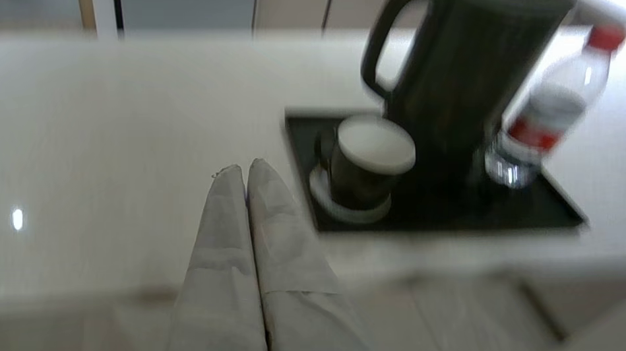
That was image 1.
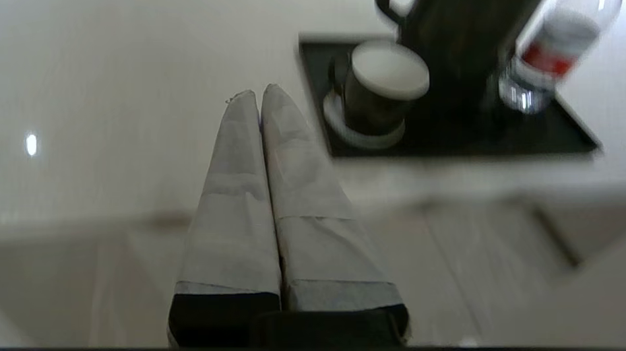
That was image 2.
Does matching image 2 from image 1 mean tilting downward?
Yes
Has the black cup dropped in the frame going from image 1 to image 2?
No
